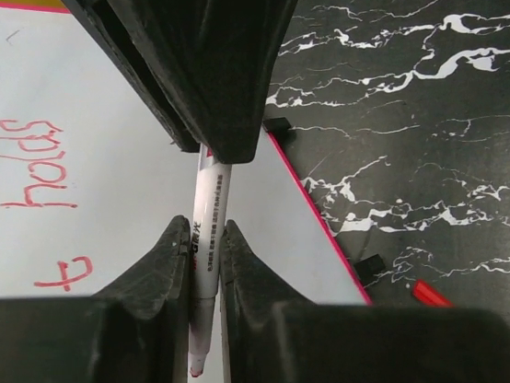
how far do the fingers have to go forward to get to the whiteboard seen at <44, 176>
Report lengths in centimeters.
9.4 cm
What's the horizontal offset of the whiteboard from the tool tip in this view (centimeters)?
left 11.3 cm
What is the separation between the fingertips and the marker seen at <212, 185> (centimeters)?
3.4 cm
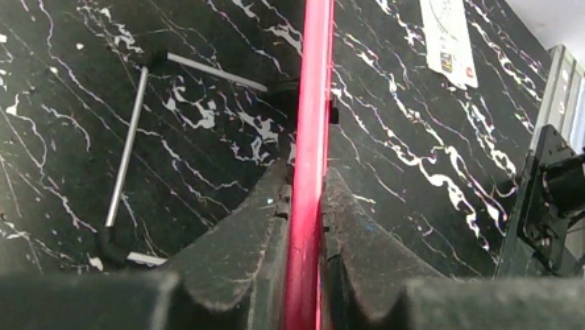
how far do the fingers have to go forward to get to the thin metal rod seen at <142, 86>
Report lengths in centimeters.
18.8 cm
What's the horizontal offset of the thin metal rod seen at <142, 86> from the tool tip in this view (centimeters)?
left 11.7 cm
